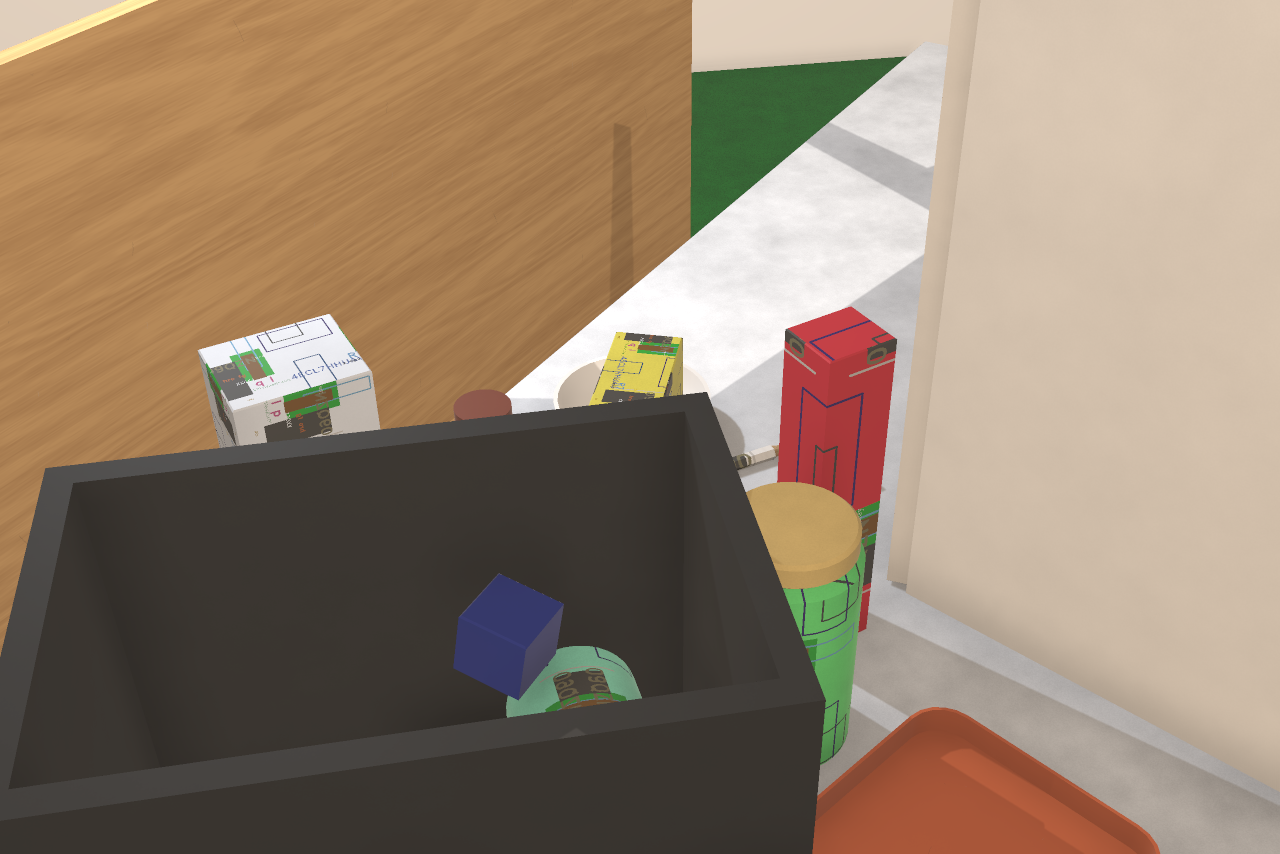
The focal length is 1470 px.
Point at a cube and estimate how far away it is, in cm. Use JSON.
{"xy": [507, 636], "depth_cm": 65.6}
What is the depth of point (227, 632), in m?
0.706
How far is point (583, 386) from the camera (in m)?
1.049
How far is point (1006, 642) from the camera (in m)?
0.859
